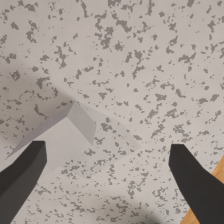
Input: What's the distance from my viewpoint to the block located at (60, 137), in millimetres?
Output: 232 millimetres
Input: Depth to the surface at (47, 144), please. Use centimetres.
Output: 23.7 centimetres
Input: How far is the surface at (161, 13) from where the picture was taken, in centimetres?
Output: 22.6 centimetres
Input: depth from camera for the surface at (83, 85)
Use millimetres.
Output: 261 millimetres
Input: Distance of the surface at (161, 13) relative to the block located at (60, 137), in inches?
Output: 6.9 inches
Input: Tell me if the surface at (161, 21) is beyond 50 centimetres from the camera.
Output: No
